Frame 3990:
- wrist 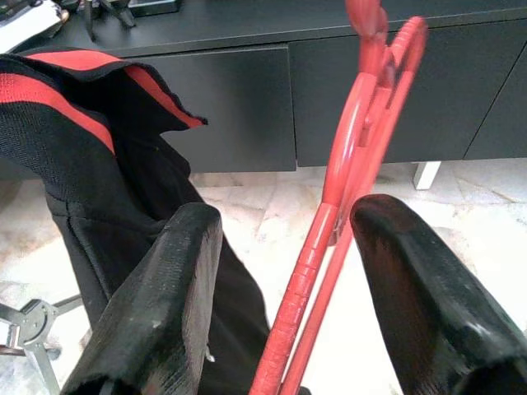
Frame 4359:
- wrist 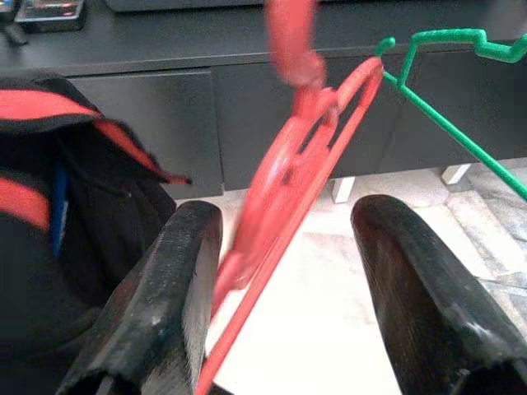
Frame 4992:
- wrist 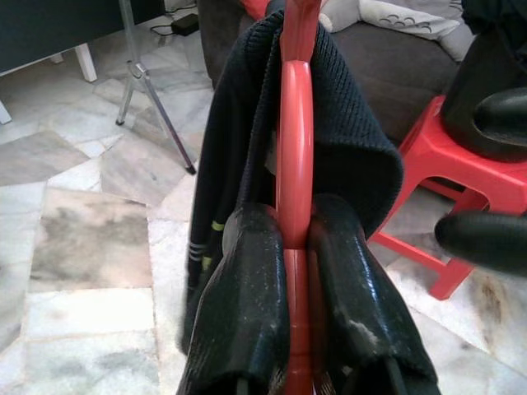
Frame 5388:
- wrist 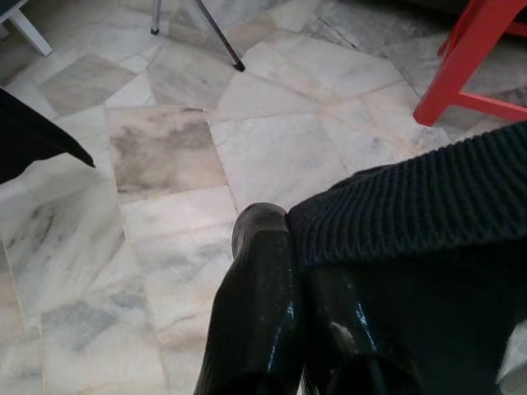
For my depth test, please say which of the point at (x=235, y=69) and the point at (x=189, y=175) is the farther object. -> the point at (x=235, y=69)
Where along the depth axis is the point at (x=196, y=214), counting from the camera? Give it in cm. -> 89 centimetres
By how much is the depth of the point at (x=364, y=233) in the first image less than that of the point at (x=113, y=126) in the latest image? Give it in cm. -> 95 centimetres
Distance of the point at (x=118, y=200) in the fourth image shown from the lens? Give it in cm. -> 93 centimetres
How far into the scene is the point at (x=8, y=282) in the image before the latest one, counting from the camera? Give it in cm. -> 86 centimetres
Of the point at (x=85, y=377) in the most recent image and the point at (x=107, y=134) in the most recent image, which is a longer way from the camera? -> the point at (x=107, y=134) in the most recent image
